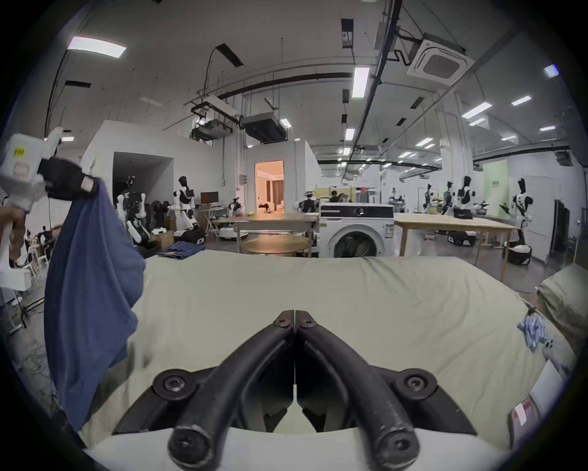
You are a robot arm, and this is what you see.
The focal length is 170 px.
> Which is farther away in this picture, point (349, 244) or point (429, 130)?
point (429, 130)
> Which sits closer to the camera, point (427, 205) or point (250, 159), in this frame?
point (427, 205)
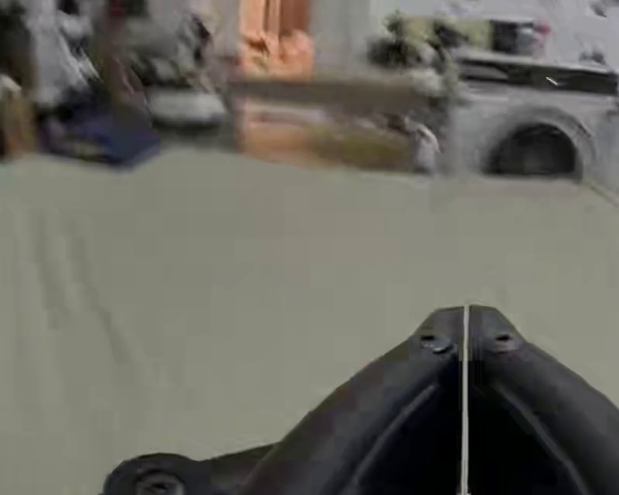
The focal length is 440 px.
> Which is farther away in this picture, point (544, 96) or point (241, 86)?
point (241, 86)
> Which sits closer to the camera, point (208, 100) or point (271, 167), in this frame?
point (271, 167)
